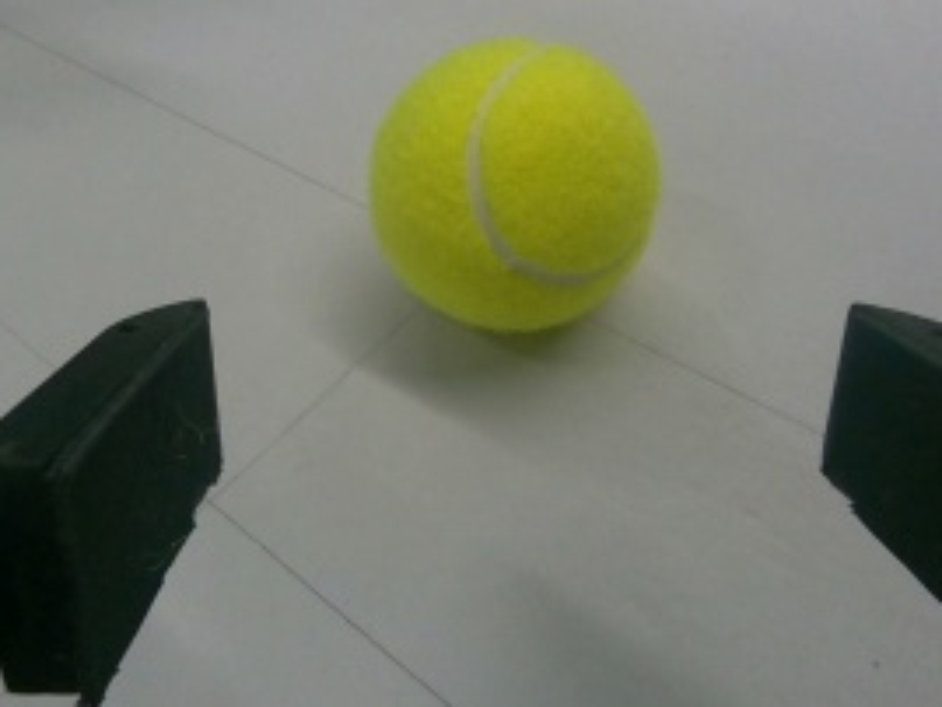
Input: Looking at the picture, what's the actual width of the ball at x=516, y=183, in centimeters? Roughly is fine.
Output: To fit around the ball at x=516, y=183, the fingers should spread 6 centimeters.
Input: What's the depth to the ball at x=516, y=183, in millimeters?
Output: The range from the camera to the ball at x=516, y=183 is 148 millimeters.
